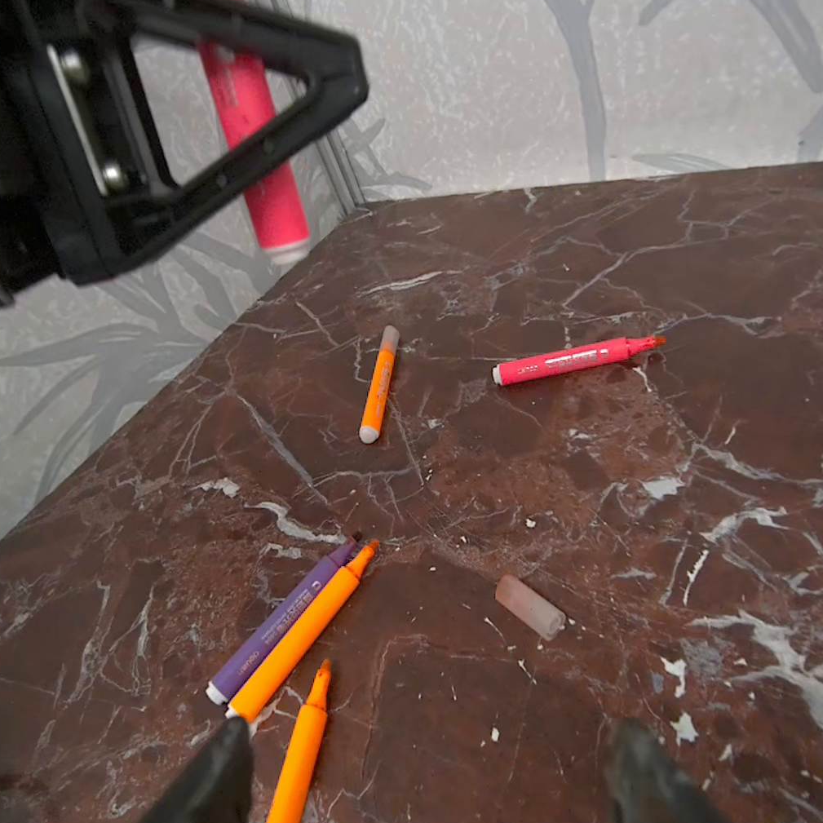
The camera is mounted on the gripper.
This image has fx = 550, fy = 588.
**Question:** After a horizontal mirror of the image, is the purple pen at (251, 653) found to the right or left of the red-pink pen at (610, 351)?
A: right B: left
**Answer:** A: right

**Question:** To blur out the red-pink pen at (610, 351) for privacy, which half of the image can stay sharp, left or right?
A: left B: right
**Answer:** A: left

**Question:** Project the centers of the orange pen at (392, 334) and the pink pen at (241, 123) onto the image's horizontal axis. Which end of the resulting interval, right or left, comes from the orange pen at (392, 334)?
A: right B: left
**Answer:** A: right

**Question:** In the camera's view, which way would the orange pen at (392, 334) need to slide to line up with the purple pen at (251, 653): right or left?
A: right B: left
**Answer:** B: left

